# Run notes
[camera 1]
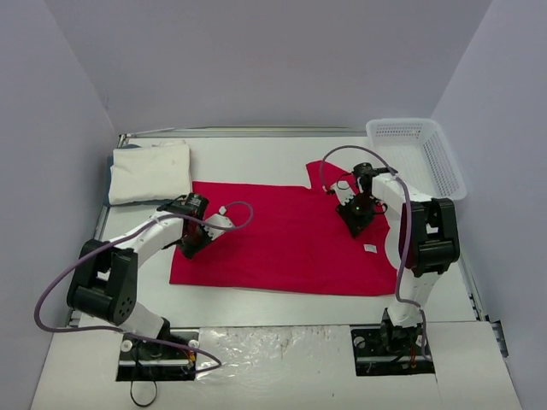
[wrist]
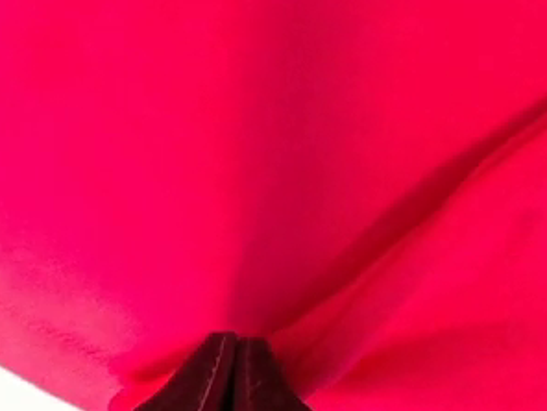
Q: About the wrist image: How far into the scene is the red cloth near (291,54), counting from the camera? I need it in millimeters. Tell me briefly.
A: It's roughly 122 millimeters from the lens.
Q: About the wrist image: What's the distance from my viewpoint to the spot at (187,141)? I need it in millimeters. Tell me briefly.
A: Roughly 134 millimeters from the viewpoint.
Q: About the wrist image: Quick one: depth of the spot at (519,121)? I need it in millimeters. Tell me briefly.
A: Looks like 122 millimeters.
